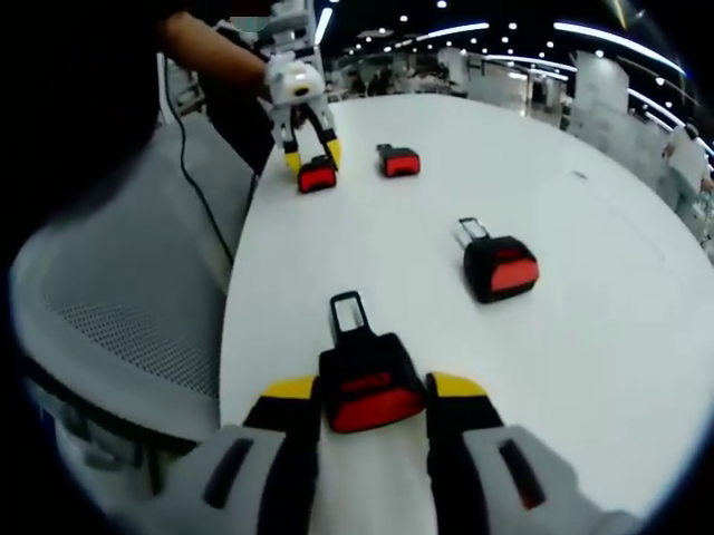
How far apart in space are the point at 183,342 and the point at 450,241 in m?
0.248

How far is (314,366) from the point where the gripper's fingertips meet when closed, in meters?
0.042

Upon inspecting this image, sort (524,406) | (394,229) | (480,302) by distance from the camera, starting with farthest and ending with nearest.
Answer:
(394,229) > (480,302) > (524,406)

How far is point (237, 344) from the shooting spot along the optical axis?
160 mm

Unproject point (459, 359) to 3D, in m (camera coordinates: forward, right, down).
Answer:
(0.137, 0.061, 0.055)

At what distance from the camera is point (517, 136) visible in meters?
0.483

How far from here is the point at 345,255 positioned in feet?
0.697

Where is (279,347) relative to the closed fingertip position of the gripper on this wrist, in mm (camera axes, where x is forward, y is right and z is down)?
(31, -65, -10)

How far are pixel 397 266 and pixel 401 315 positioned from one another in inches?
1.89

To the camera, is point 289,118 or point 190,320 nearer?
point 190,320

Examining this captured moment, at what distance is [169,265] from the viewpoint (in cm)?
15.6

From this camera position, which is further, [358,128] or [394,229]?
[358,128]

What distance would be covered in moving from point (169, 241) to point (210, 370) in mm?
125

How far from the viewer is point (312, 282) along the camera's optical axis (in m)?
0.195

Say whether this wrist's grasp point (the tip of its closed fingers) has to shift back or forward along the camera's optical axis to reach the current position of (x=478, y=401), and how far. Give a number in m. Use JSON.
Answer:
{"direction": "back", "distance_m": 0.050}

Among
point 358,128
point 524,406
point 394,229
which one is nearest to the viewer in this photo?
point 524,406

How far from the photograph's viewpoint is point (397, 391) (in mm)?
101

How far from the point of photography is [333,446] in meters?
0.108

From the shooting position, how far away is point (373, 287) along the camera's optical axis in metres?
0.185

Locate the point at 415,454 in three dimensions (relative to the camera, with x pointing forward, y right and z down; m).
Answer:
(0.101, 0.028, 0.099)

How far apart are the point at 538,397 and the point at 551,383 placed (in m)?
0.016

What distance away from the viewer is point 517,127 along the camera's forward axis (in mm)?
570

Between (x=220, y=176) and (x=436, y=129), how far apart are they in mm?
502

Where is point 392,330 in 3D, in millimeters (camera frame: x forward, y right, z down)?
(157, 19, 38)

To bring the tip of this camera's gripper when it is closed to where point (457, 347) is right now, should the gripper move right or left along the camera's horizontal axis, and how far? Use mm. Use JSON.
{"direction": "right", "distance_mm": 57}

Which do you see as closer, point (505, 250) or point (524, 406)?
point (524, 406)

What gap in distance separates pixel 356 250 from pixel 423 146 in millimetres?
319
